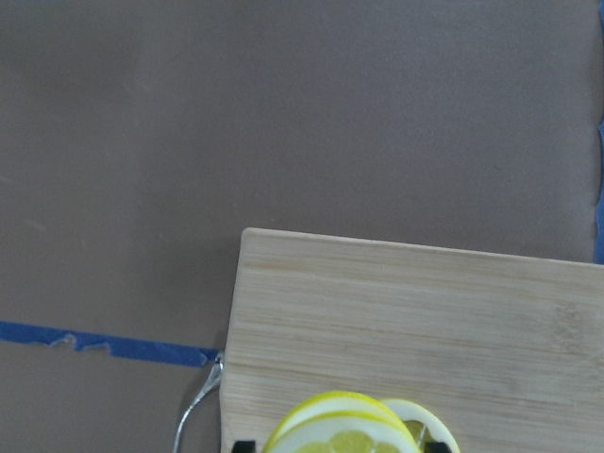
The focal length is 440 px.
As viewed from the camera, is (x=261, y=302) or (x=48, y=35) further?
(x=48, y=35)

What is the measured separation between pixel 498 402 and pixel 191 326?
157 mm

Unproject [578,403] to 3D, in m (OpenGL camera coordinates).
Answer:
(0.128, -0.083, -0.202)

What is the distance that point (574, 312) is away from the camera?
0.681 feet

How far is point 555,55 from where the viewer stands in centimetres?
24.3

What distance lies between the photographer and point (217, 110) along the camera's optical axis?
0.250 m

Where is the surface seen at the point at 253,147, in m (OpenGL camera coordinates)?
(-0.028, 0.044, -0.246)

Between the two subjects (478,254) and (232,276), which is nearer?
(478,254)

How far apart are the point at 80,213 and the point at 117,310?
0.059 m

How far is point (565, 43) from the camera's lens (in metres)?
0.244

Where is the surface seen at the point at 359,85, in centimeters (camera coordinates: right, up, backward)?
(3.2, 7.9, -24.7)

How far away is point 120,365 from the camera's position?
23.2 centimetres

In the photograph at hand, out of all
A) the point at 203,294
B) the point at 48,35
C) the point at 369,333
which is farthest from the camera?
the point at 48,35

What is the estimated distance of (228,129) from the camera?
9.77 inches

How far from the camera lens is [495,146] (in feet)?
0.780

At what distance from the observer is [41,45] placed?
262 millimetres

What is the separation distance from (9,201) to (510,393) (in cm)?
28.4

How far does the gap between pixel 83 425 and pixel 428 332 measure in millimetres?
184

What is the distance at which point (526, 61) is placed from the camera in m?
0.244

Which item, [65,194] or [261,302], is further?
[65,194]

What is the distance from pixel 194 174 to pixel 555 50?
0.701ft

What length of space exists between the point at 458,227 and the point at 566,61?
113mm

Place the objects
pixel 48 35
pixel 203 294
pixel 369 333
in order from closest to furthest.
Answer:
pixel 369 333
pixel 203 294
pixel 48 35
